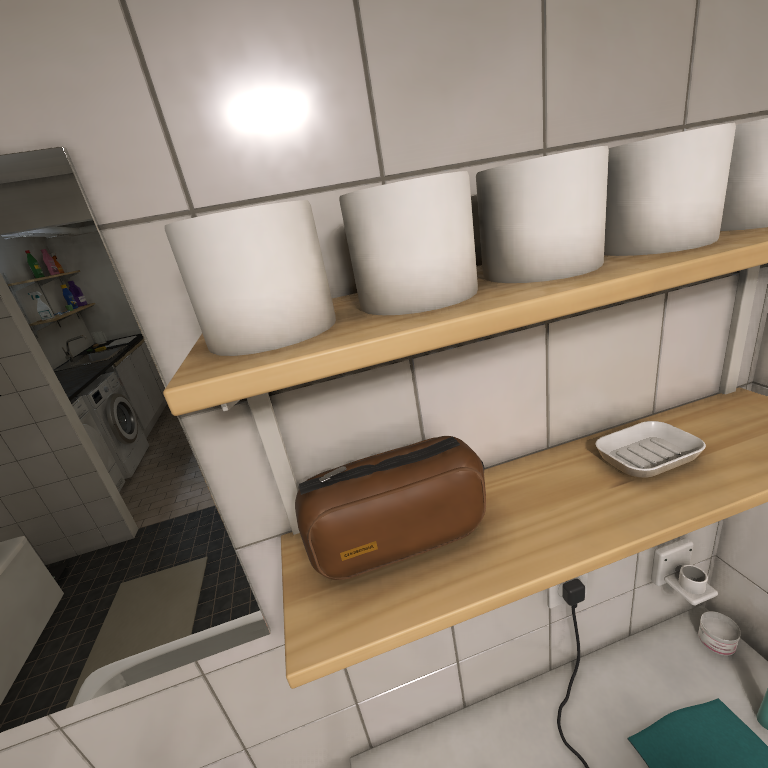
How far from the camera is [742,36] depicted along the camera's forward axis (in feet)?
1.585

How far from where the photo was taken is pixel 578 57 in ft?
1.452

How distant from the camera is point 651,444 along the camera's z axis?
0.583 m

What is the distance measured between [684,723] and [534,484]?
608mm

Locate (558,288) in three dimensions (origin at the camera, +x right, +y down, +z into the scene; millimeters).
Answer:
(141, -77, 322)

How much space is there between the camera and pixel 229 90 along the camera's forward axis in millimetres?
373

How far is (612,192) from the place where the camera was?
0.384 metres

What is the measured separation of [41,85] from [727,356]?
36.89 inches

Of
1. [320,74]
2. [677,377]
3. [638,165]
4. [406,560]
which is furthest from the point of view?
[677,377]

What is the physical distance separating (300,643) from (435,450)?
243mm

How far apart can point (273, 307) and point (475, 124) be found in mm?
328

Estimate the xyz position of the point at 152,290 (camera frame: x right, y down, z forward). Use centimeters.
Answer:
(-23.9, -9.7, 41.3)

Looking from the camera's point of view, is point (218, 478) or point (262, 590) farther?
point (262, 590)

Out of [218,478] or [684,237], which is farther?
[218,478]

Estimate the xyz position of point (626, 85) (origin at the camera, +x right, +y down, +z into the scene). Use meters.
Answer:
(0.284, -0.349, 0.467)

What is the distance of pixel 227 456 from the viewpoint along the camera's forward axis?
19.54 inches

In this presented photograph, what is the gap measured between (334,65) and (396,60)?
0.208 feet

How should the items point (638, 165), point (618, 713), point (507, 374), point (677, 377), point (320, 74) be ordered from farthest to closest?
point (618, 713) > point (677, 377) > point (507, 374) > point (320, 74) > point (638, 165)

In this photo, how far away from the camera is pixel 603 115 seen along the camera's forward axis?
0.472 meters

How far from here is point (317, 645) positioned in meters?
0.398

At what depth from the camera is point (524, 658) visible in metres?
0.812

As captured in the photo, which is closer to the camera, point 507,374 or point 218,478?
point 218,478

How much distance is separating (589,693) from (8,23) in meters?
1.248
